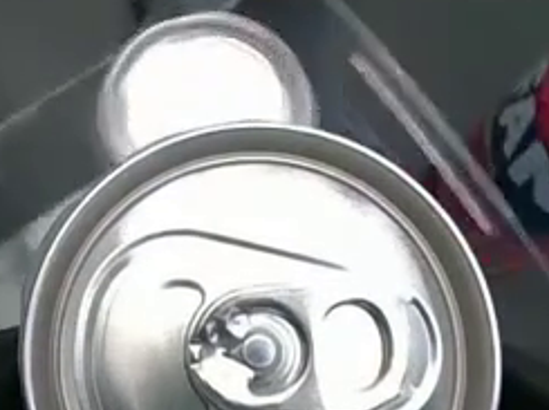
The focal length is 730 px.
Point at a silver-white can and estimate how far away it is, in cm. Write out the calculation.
Position in the image: (263, 339)
Edge pixels: (21, 365), (498, 365)
Size in the image = 498 - 21 = 477 px
Real size ≈ 5.7 cm
Distance from the camera = focal length · real size / size in the image = 730 · 5.7 / 477 = 8.7 cm
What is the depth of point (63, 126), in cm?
32.4
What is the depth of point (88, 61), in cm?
33.1
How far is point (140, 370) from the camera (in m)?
0.086
